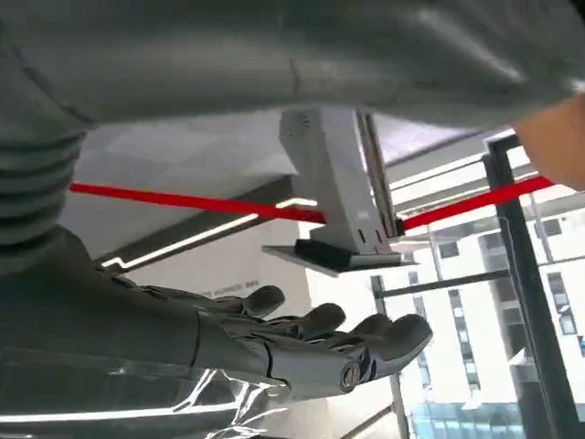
### From this vantage point, how far off is pixel (383,251), in centimeters? Round it. Use a full sentence.
Pixel (383,251) sits 131 centimetres from the camera.

### How far is pixel (556,376) from pixel (383,251), in centimeters? Round it. Use a full sentence.
In the real scene, pixel (556,376) and pixel (383,251) are separated by 249 centimetres, point to point.

### Need depth of pixel (555,399) from the camera. In centimeters, please. Round it. Use a full sentence.
The camera sees pixel (555,399) at a depth of 278 centimetres.

### What's the distance to pixel (382,243) from the camera position, in centimeters? Round it. Use a full sentence.
The camera's distance to pixel (382,243) comes out to 133 centimetres.

### Pixel (556,376) is how far from the camera, in centimeters? Round it. Use a full sentence.
Measured from the camera, pixel (556,376) is 279 centimetres away.

### distance from camera to pixel (504,157), in centimeters? Round it. Use a full sentence.
From the viewpoint of this photo, pixel (504,157) is 332 centimetres away.

